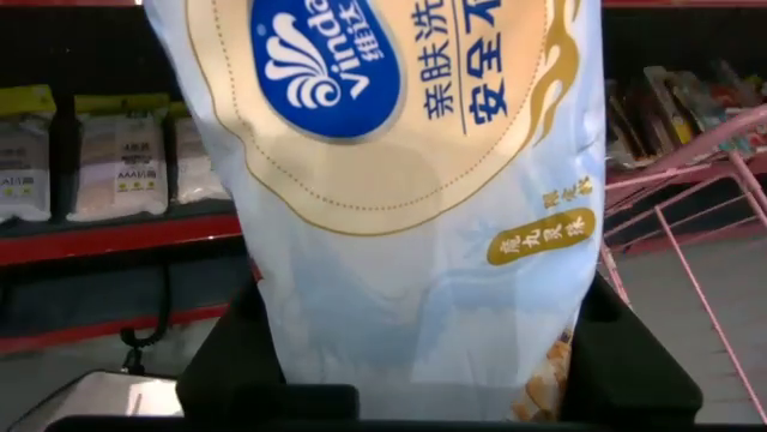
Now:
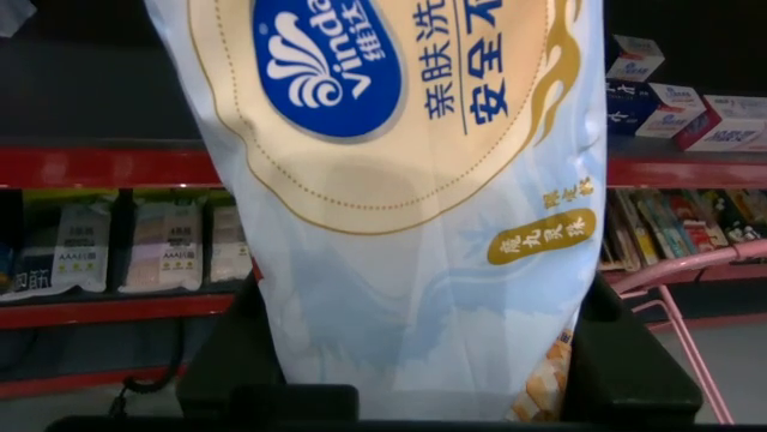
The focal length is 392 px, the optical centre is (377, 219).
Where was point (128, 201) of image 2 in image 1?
[70, 117]
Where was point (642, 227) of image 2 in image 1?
[680, 115]
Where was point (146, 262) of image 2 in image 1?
[98, 184]
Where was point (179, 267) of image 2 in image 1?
[138, 187]
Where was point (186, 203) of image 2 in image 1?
[140, 115]
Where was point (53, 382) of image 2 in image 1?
[32, 340]
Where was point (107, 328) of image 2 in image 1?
[84, 279]
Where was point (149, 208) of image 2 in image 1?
[96, 124]
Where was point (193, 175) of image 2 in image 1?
out of view
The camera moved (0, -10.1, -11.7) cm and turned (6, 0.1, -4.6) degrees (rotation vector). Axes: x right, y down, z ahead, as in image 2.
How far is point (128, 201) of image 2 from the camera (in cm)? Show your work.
Match in image 1: (70, 117)
Lens distortion: small
With the camera's turn undone = (70, 117) rotated by (-6, -0.1, 4.6) degrees = (84, 136)
Parallax in y = 136 - 201 = -65 px
Pixels from centre = 136 - 219 = -83 px
Depth = (focal length * move down - pixels from centre * move ahead) / parallax = (392 * (-10.1) - (-83) * (-11.7)) / (-65) = (-3959.2 - 971.1) / (-65) = -4930.3 / (-65) = 75.9 cm
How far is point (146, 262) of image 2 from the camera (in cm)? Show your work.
Match in image 1: (98, 184)
Lens distortion: small
With the camera's turn undone = (98, 184) rotated by (-6, -0.1, 4.6) degrees = (101, 203)
Parallax in y = 203 - 262 = -59 px
Pixels from centre = 203 - 219 = -16 px
Depth = (focal length * move down - pixels from centre * move ahead) / parallax = (392 * (-10.1) - (-16) * (-11.7)) / (-59) = (-3959.2 - 187.2) / (-59) = -4146.4 / (-59) = 70.3 cm
